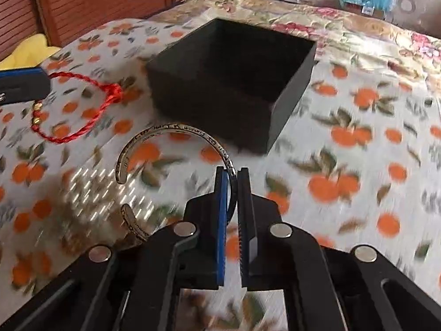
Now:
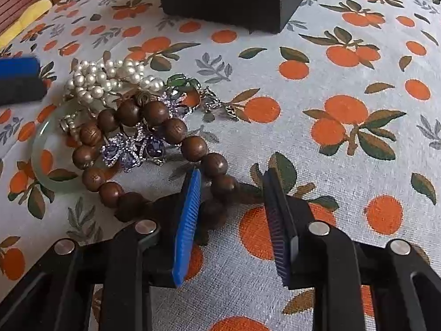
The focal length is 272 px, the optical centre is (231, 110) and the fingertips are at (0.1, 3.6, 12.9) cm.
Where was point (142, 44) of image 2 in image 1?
[133, 149]
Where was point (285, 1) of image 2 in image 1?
[275, 129]
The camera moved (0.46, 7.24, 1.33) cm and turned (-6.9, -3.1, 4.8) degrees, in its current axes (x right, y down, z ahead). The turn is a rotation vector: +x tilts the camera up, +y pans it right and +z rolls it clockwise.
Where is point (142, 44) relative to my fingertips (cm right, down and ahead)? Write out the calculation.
Same point in image 1: (133, 149)
Lens distortion: too large to triangulate
Estimated depth ≈ 23.3 cm
Right of the camera ≈ -8.1 cm
Down from the camera ≈ -6.0 cm
Offset = (right, down, depth) - fingertips = (-8.1, -6.0, 23.3) - (0.1, 3.6, 12.9) = (-8.2, -9.6, 10.4) cm
Between the fingers? no
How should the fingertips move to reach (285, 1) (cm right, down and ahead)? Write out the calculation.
Same point in image 1: (275, 129)
Lens distortion: too large to triangulate
Estimated depth ≈ 20.7 cm
Right of the camera ≈ 4.4 cm
Down from the camera ≈ -8.8 cm
Offset = (right, down, depth) - fingertips = (4.4, -8.8, 20.7) - (0.1, 3.6, 12.9) = (4.3, -12.4, 7.8) cm
Between the fingers? no
